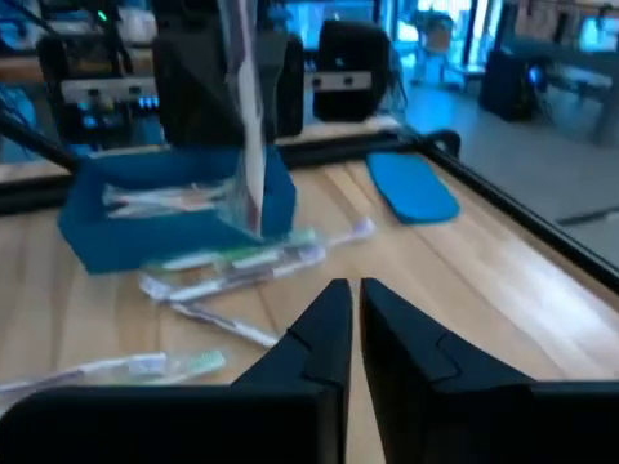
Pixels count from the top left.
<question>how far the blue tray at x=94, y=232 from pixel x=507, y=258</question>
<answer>454 mm</answer>
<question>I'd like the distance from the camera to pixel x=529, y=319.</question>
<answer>402 mm</answer>
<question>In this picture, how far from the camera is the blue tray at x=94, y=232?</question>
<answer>435 mm</answer>
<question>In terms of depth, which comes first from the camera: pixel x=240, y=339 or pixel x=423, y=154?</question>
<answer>Pixel x=240, y=339</answer>
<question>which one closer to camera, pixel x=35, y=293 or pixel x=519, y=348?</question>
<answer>Pixel x=519, y=348</answer>
